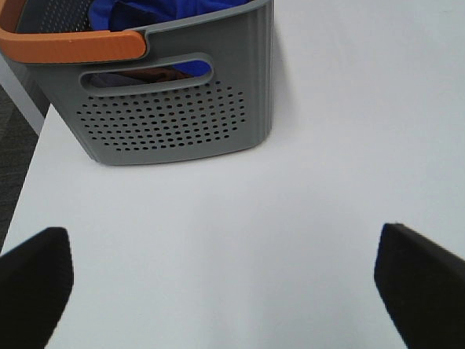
From the end effector fingertips to the basket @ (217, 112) it is 0.289 meters.
